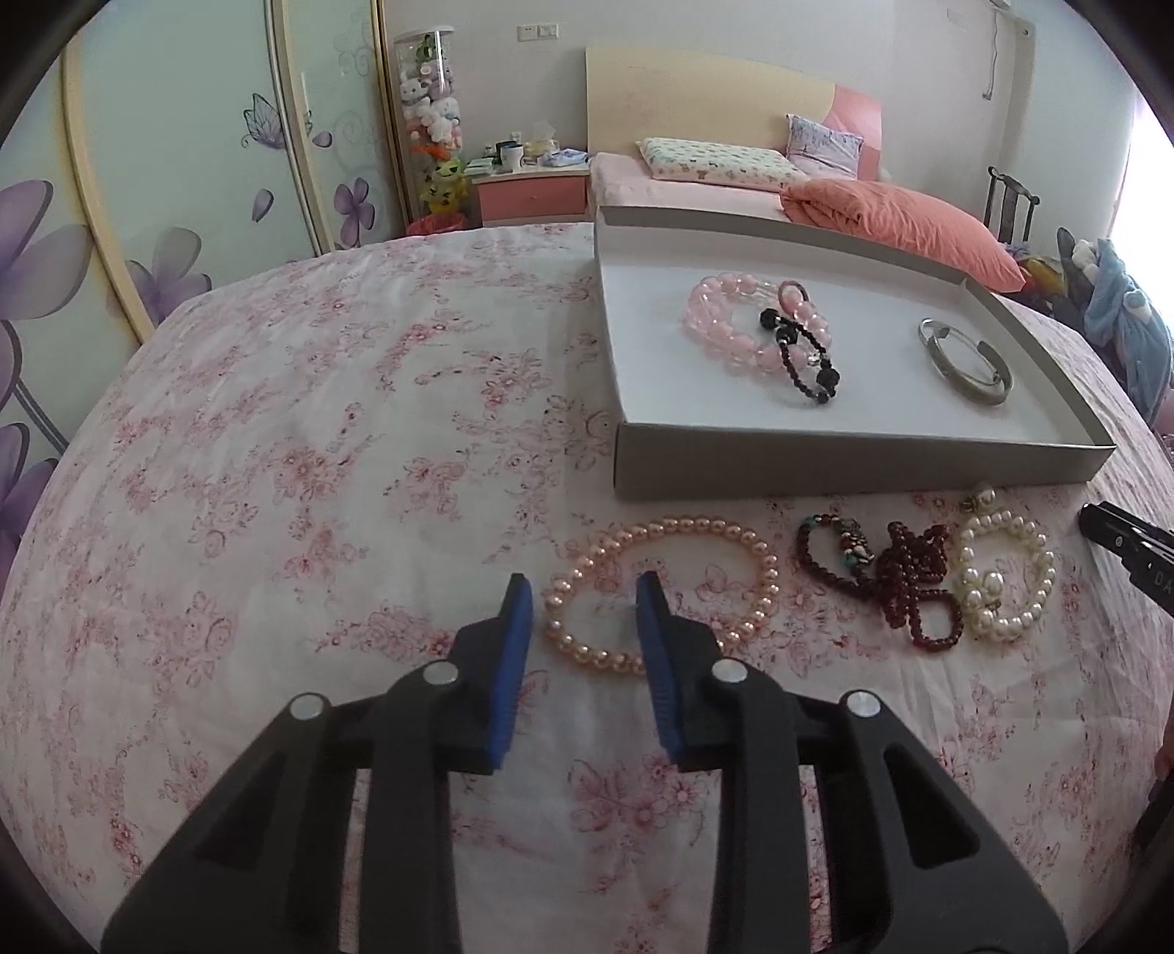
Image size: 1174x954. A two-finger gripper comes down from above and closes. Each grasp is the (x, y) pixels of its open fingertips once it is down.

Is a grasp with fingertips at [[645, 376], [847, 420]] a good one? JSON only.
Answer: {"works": false, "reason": "misses"}

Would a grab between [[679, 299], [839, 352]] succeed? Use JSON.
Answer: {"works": true}

